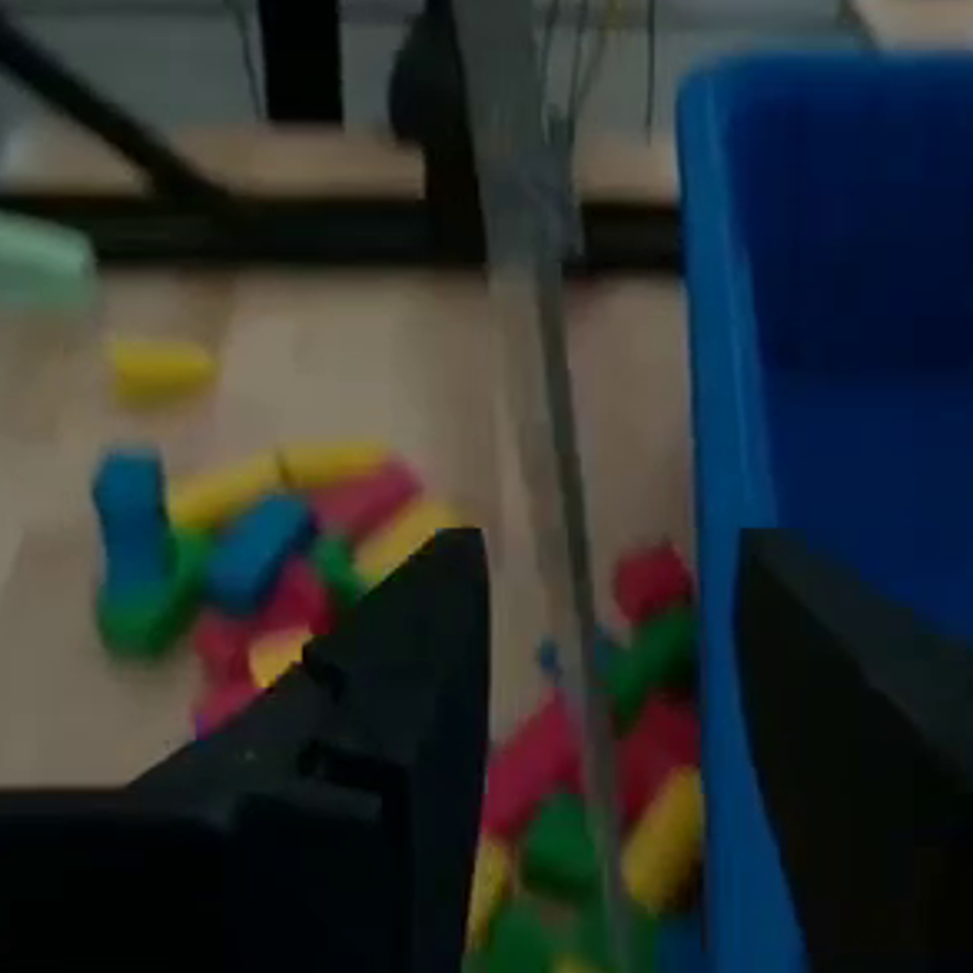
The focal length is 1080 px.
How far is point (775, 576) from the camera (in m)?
0.090
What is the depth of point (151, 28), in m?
2.555
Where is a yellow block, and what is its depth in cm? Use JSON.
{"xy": [210, 499], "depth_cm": 55.9}
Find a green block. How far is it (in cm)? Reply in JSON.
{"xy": [559, 858], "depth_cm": 42.3}
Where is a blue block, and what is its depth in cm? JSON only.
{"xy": [270, 532], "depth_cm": 53.7}
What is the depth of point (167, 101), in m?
2.314
